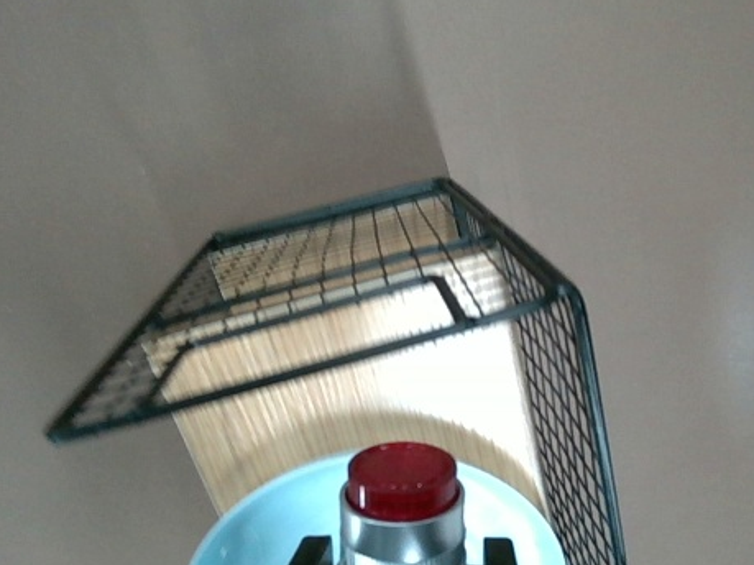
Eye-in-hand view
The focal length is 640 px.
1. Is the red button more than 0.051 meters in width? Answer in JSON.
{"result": false}
